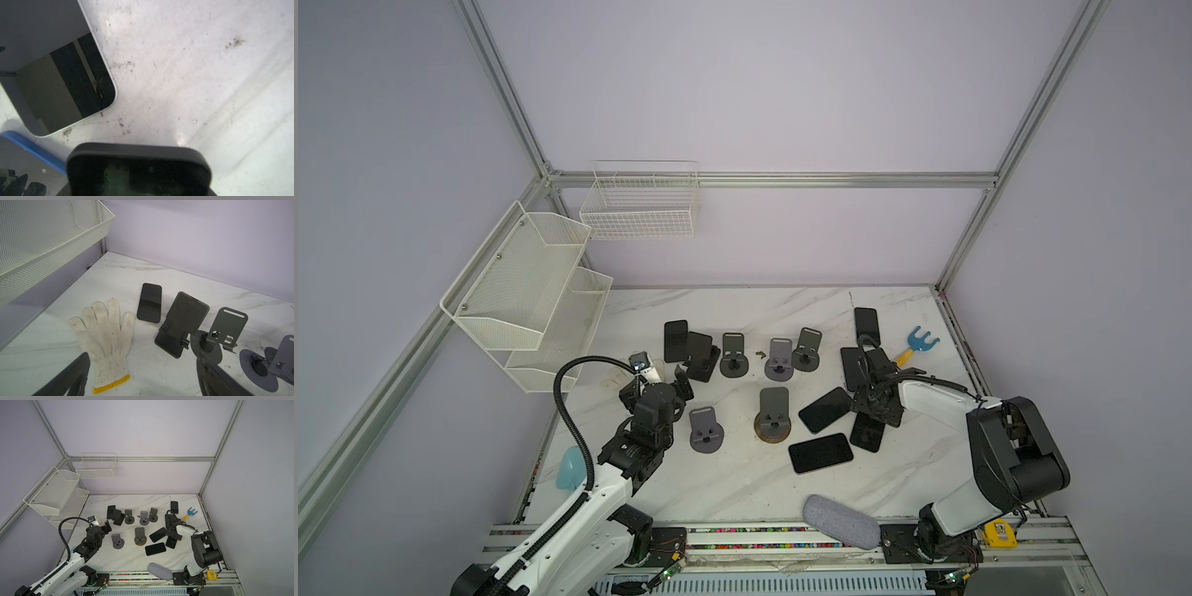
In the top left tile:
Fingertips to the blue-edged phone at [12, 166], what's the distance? About 3.7 in.
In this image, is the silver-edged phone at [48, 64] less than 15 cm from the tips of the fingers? Yes.
